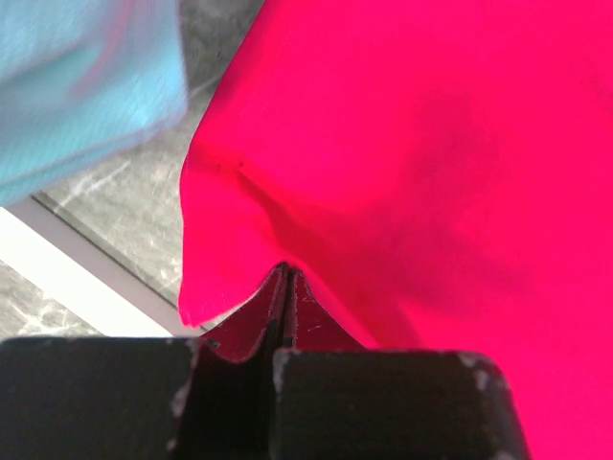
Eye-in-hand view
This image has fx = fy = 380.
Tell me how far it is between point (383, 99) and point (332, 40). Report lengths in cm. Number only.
3.1
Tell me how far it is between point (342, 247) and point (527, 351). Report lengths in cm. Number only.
10.7
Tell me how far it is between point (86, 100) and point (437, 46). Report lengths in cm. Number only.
12.3
